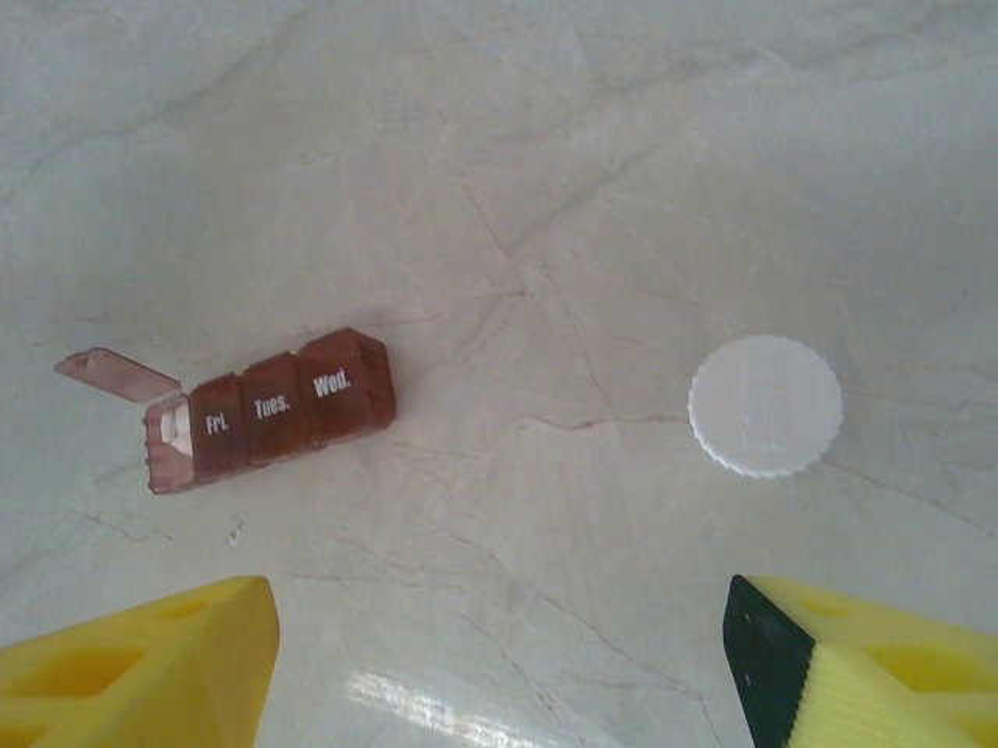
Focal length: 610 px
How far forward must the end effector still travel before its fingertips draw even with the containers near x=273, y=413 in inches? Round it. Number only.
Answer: 5
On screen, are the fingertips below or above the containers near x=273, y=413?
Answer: Below
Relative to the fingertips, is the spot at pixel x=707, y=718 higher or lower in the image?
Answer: Lower
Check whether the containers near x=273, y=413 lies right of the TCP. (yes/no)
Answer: No
